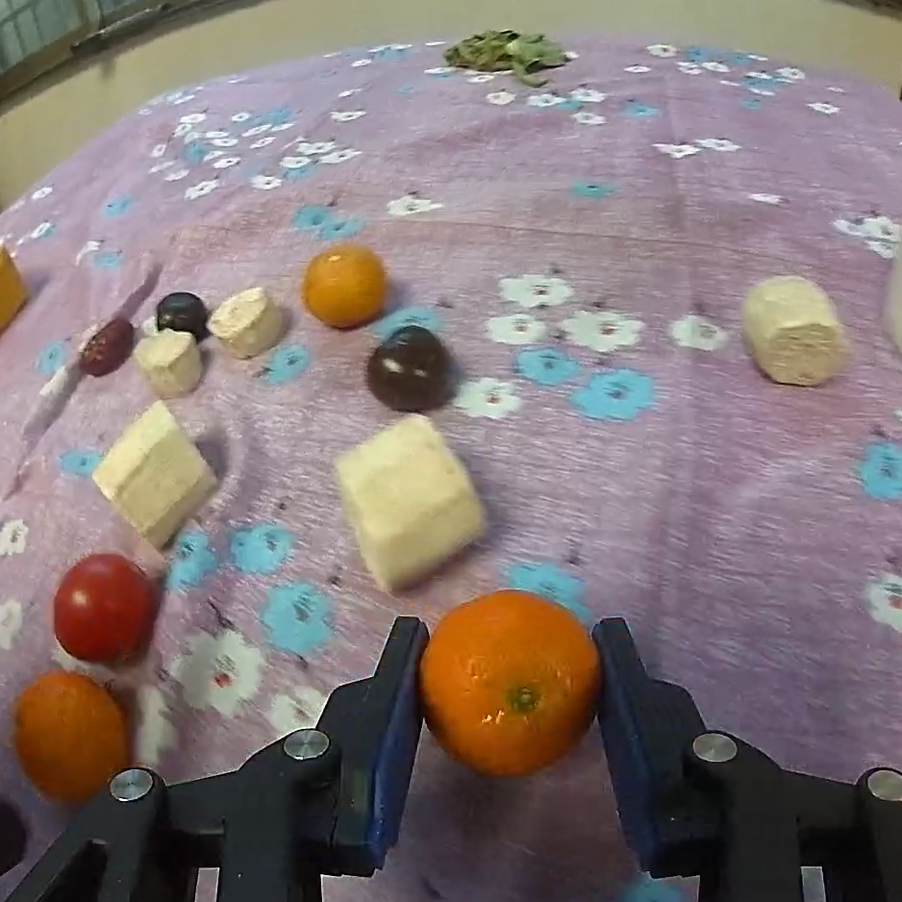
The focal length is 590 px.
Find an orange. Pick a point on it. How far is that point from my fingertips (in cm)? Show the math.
Where the fingertips would meet: pixel (508, 643), depth ≈ 12.9 cm
Orange: pixel (510, 684), depth ≈ 9.6 cm
Ahead = object depth − fingertip depth = 9.6 − 12.9 = -3.3 cm
Right of the fingertips ≈ 0.0 cm
Down from the fingertips ≈ -0.2 cm
Total distance = √(ahead² + right² + down²) = √((-3.3)² + 0.0² + (-0.2)²) = 3.3 cm
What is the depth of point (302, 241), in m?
0.253
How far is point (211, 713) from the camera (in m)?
0.130
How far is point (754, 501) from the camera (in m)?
0.156
